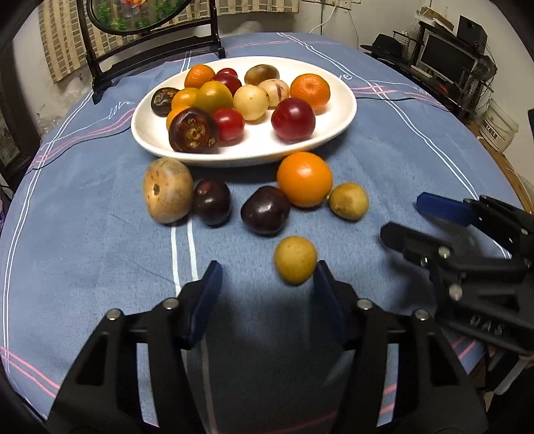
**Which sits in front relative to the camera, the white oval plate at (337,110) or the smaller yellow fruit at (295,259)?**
That's the smaller yellow fruit.

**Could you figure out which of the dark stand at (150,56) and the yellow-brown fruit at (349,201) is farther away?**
It would be the dark stand.

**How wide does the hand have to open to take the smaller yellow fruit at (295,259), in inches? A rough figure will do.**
1 in

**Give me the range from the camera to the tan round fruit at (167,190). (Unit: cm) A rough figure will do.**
12 cm or so.

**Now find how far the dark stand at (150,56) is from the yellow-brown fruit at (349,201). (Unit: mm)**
It's about 579 mm.

